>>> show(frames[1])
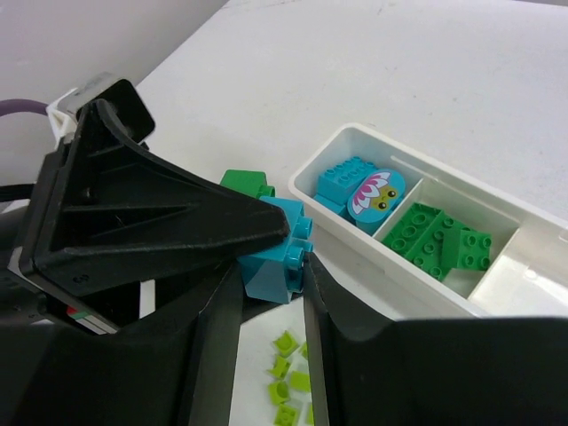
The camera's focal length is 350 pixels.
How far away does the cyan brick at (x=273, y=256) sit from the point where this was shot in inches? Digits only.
5.1
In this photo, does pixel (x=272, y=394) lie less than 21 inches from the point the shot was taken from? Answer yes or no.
yes
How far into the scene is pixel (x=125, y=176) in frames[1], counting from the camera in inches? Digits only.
6.1
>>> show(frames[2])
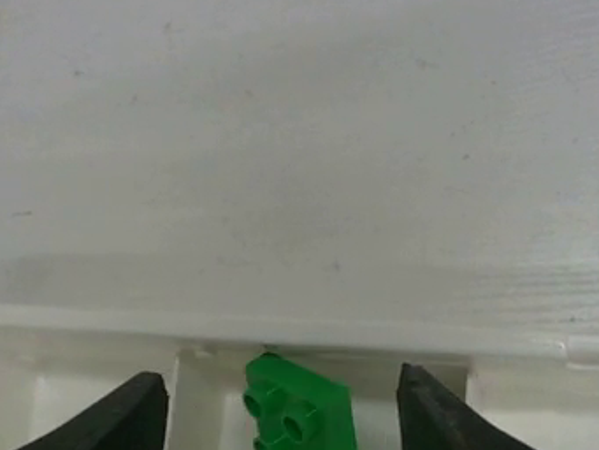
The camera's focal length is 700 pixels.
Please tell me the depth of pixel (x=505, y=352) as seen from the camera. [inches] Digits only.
6.4
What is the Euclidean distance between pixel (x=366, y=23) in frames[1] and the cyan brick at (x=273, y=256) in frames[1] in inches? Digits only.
19.8
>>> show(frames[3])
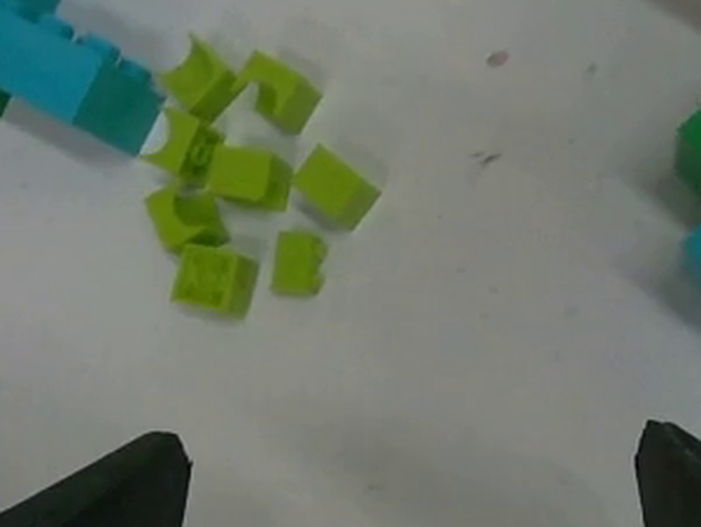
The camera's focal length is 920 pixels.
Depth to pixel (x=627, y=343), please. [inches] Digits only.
8.6
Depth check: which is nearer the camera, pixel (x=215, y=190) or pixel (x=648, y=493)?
pixel (x=648, y=493)
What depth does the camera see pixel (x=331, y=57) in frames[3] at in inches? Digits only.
10.1
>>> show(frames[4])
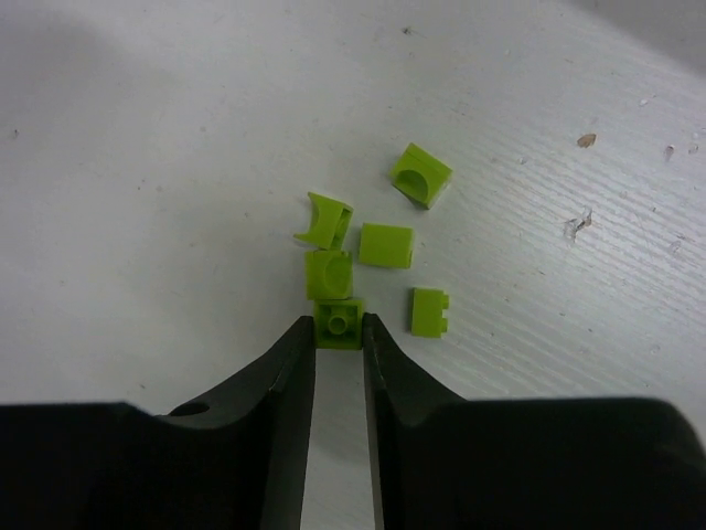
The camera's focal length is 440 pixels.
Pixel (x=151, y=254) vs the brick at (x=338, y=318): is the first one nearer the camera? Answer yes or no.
no
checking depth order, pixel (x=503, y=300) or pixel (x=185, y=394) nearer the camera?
pixel (x=503, y=300)
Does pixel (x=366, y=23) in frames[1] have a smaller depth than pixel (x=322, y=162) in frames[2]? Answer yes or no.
no
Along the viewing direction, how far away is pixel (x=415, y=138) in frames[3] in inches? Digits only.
9.6
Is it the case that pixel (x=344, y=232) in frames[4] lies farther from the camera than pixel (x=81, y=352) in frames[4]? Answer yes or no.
no
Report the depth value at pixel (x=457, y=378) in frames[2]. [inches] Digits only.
7.3
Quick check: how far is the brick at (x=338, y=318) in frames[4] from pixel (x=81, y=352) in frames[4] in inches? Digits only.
4.4
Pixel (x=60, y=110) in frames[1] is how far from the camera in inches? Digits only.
7.7
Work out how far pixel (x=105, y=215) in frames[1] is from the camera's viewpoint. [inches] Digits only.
5.2
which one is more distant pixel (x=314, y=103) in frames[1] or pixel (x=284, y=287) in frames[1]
pixel (x=314, y=103) in frames[1]
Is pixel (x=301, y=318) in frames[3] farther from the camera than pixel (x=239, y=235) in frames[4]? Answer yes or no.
yes
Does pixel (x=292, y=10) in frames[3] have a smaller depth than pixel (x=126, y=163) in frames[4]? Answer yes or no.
no
